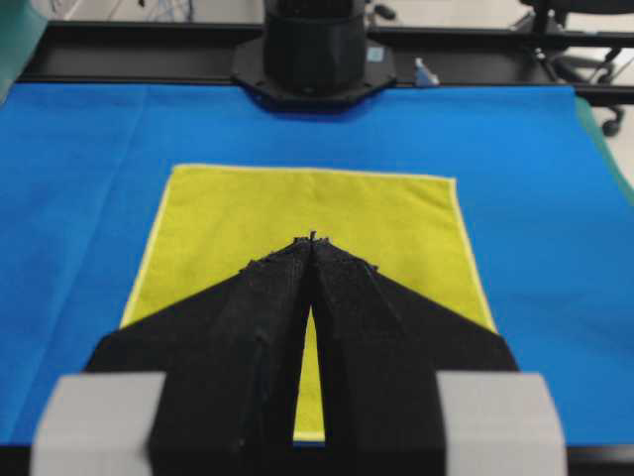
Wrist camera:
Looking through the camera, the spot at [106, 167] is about 592 mm away.
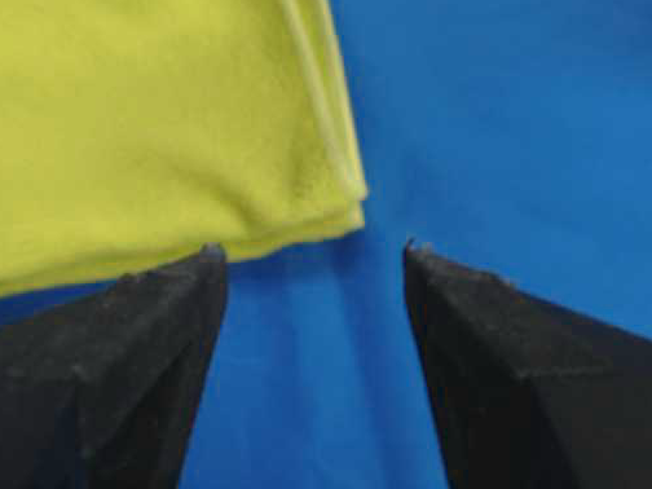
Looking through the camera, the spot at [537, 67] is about 285 mm away.
